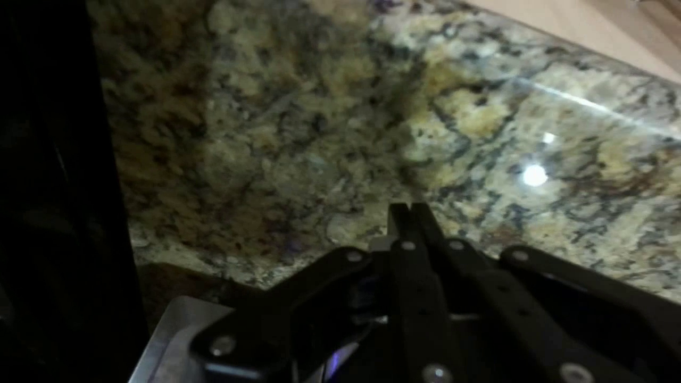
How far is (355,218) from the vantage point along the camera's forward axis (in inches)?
7.52

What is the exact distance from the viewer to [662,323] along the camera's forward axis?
0.09 m

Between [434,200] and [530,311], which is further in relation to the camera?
[434,200]

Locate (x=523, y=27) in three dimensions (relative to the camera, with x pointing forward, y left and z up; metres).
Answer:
(0.118, -0.054, 0.050)

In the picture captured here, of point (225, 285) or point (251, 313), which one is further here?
point (225, 285)

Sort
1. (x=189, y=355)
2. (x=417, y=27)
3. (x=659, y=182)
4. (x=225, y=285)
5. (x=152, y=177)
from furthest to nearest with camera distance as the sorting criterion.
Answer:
(x=225, y=285) > (x=152, y=177) > (x=659, y=182) > (x=417, y=27) > (x=189, y=355)

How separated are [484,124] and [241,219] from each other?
12.8 cm

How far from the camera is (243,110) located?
15.4 cm

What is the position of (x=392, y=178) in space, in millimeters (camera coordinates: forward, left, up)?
(169, -22, 6)

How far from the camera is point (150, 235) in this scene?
231 millimetres

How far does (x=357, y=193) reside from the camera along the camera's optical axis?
0.584 feet

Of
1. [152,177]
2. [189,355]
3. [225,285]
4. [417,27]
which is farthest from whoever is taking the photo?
[225,285]

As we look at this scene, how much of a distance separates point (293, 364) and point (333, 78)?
9.4 cm

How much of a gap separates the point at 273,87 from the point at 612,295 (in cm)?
12.4

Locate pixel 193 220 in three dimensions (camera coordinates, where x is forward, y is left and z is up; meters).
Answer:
(0.213, 0.082, -0.015)

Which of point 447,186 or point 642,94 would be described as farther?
point 447,186

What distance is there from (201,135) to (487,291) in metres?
0.13

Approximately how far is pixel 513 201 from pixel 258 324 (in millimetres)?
124

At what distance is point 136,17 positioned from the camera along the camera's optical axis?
0.437 feet

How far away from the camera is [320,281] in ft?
0.35

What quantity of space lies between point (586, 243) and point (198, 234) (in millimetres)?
199

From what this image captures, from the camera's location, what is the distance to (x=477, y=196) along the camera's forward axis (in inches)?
6.64

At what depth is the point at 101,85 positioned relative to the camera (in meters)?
0.16
